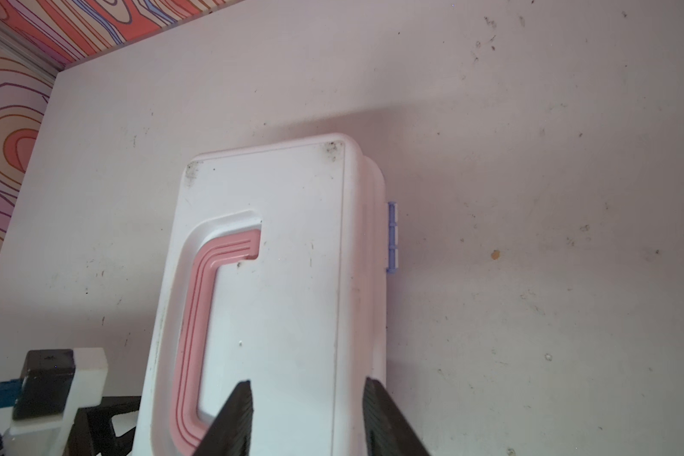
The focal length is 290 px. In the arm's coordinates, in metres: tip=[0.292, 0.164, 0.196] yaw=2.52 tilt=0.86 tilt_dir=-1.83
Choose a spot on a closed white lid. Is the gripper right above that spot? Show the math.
Closed white lid: pixel (286, 266)
Going straight down, the gripper lands at: (344, 375)
Gap right in the picture ≈ -0.030 m
Gap up in the picture ≈ 0.054 m
Picture right, in the arm's axes = (cos(yaw), sin(yaw)) = (cos(2.52), sin(2.52)) = (-0.813, 0.582)
Picture up, in the arm's axes = (-sin(yaw), cos(yaw)) = (-0.582, -0.813)
Move = gap right × picture right + gap up × picture up = -0.030 × (-0.813, 0.582) + 0.054 × (-0.582, -0.813) = (-0.007, -0.061) m
Goal = tip + move = (0.292, 0.164) + (-0.007, -0.061) = (0.285, 0.103) m
Length of the move = √((-0.007)² + (-0.061)²) = 0.061 m
Lined up (within 0.02 m)? 0.061 ≥ 0.02, so no
